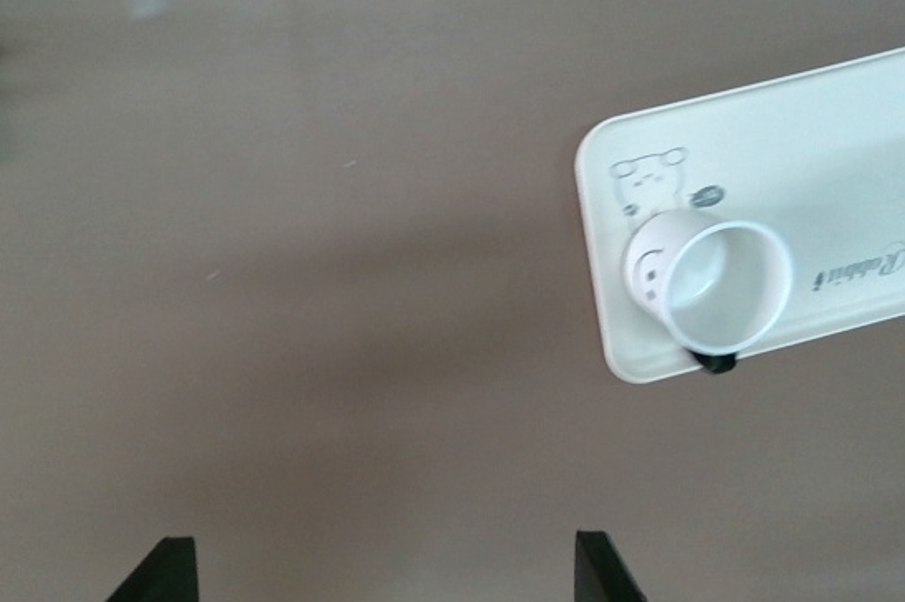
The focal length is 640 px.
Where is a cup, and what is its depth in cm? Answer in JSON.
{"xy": [710, 275], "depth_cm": 52.2}
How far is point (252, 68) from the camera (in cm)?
44.6
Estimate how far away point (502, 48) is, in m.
0.459
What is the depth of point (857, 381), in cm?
56.9
